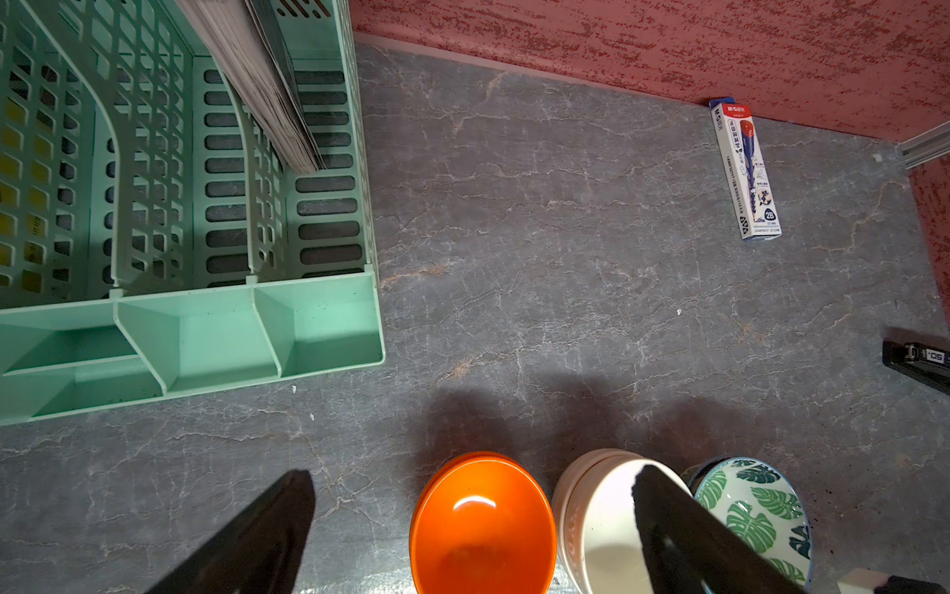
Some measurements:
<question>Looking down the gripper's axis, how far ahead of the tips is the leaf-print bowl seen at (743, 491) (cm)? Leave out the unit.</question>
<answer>15.3</answer>
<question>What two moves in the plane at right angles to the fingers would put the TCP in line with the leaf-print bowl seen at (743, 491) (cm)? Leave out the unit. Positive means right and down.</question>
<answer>(+27.6, +23.1)</answer>
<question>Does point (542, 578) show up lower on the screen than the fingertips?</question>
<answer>yes</answer>
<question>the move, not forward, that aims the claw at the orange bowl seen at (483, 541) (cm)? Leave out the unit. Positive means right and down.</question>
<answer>(+1.0, +22.2)</answer>
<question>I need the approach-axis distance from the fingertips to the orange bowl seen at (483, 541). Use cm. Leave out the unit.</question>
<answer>10.5</answer>
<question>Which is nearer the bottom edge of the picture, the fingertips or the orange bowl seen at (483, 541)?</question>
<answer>the orange bowl seen at (483, 541)</answer>
